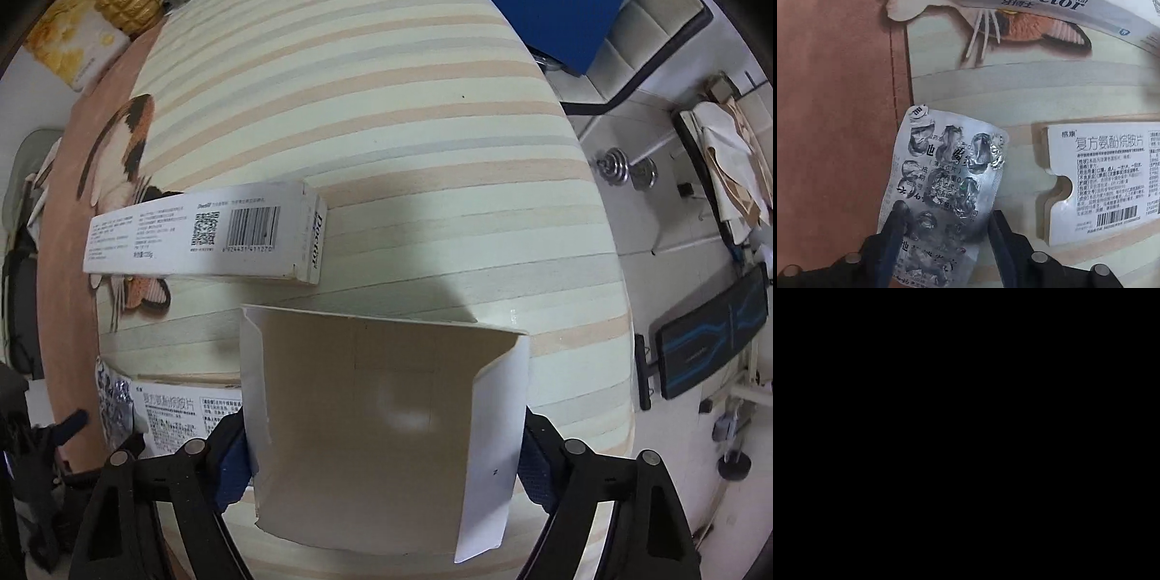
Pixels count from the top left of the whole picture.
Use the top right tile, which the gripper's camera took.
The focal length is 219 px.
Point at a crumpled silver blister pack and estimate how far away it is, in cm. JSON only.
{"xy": [947, 166], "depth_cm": 12.4}
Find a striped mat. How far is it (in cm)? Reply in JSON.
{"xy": [1015, 93], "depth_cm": 12.8}
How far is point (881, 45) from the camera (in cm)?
14.0
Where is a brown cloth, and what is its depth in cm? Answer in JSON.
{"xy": [812, 129], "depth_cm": 14.7}
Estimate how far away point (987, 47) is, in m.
0.13
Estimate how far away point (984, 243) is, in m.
0.13
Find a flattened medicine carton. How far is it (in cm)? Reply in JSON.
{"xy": [1114, 179], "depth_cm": 10.9}
